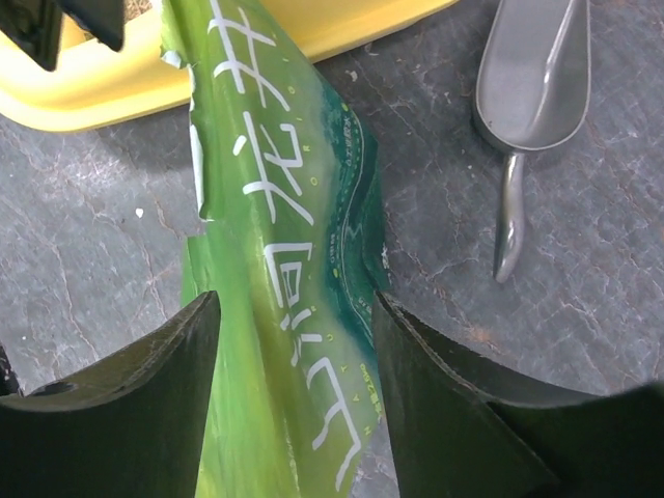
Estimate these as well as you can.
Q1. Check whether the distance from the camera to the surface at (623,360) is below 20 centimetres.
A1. No.

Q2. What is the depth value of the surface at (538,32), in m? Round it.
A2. 0.35 metres.

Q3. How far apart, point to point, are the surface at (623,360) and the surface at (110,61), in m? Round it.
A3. 0.43 metres.

